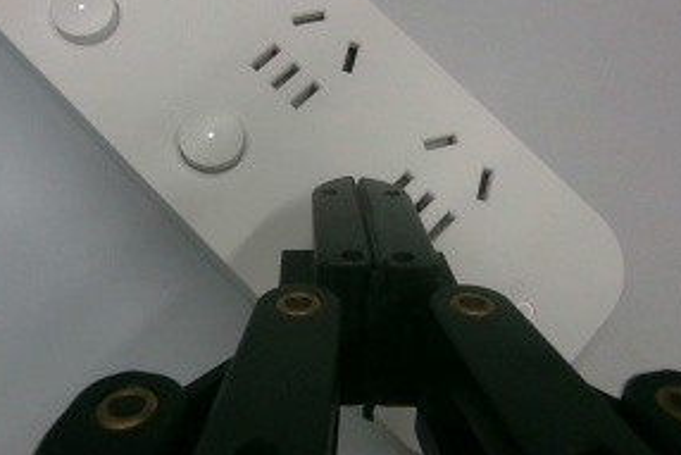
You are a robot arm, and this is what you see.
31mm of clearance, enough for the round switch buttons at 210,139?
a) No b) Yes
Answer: b
